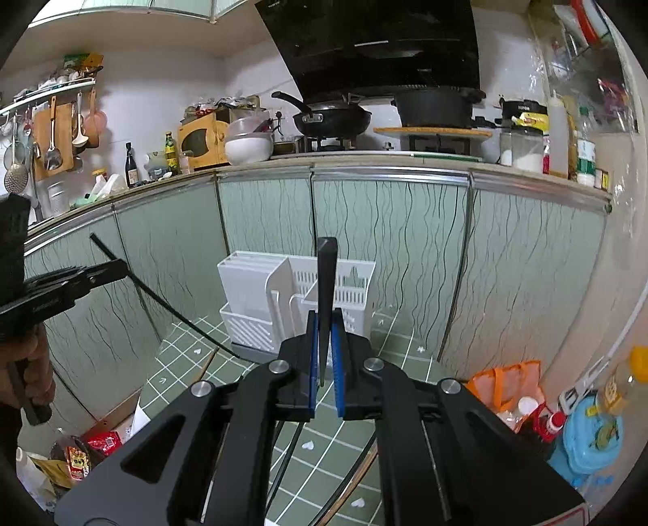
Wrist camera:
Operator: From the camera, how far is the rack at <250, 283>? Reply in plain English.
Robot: The range from the camera to the rack at <250, 283> is 14.3 inches.
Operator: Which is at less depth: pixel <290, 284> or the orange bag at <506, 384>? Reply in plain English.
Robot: Of the orange bag at <506, 384> and pixel <290, 284>, the one nearer the lens is pixel <290, 284>.
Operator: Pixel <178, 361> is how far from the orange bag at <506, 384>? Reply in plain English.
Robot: The 3D distance between the orange bag at <506, 384> and pixel <178, 361> comes to 31.2 inches.
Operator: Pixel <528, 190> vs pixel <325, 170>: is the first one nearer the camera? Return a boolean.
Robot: true
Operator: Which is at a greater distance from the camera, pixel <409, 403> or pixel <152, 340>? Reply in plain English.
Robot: Of the two, pixel <409, 403> and pixel <152, 340>, the farther is pixel <152, 340>.
